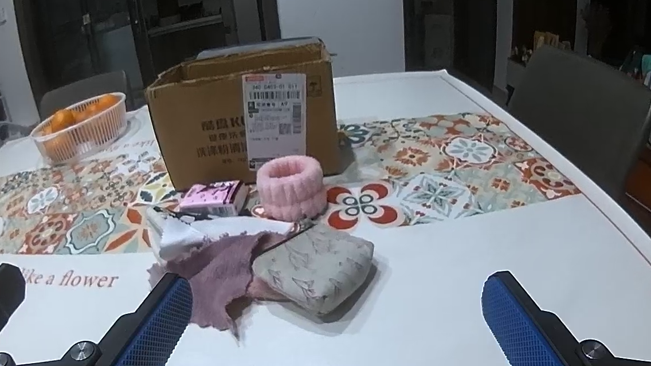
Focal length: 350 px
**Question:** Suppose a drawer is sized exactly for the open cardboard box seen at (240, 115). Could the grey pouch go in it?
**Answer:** yes

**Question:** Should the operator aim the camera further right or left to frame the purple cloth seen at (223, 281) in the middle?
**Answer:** left

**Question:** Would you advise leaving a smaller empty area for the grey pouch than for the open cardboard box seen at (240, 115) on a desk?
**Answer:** yes

